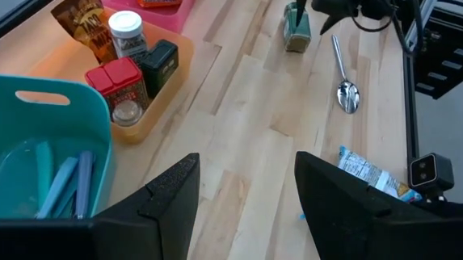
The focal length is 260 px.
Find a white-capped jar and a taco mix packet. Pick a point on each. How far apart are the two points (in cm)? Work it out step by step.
White-capped jar: at (126, 25), depth ≈ 36.2 cm
Taco mix packet: at (79, 13), depth ≈ 38.6 cm
Gap across the image ≈ 8.4 cm
Depth gap = 38.6 − 36.2 = 2.4 cm
Total distance = √(gap across the image² + depth gap²) = √(8.4² + 2.4²) = 8.7 cm
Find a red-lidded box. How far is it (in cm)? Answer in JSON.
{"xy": [115, 78], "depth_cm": 34.3}
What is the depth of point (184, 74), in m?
0.440
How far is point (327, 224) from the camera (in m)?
0.080
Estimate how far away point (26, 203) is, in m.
0.326
